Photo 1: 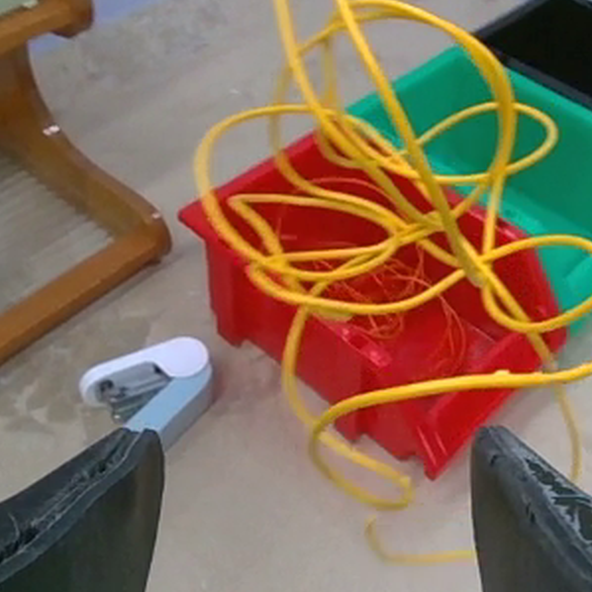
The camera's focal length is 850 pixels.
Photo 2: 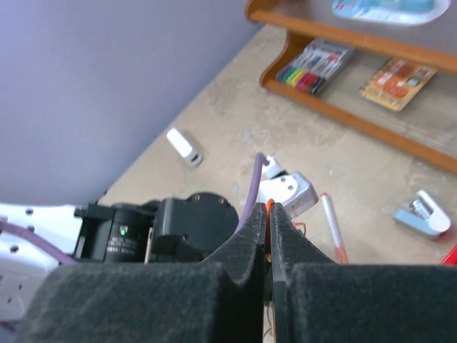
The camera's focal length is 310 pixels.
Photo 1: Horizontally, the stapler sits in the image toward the left.
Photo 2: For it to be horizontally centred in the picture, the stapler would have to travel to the left.
